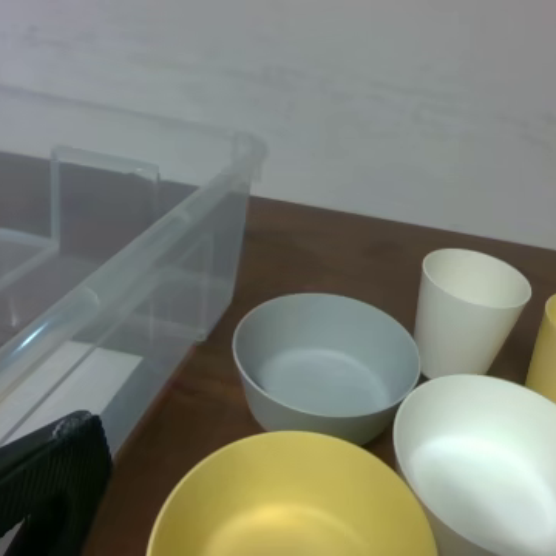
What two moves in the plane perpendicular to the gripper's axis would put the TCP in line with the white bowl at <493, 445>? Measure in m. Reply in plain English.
You'd move 0.097 meters right and 0.160 meters down.
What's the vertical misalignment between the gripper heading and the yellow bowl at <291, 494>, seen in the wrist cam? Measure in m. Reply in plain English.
The yellow bowl at <291, 494> is 0.142 meters down.
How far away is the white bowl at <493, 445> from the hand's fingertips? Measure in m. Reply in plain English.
Estimated at 0.255 meters.
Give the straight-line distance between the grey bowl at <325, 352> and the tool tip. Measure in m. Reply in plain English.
Looks like 0.287 meters.
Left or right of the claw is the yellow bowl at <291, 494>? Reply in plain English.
Left, no doubt.
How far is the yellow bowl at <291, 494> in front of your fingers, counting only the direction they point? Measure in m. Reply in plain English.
0.119 meters from the fingertips.
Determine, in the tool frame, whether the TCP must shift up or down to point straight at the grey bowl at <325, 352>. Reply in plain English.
It's down.
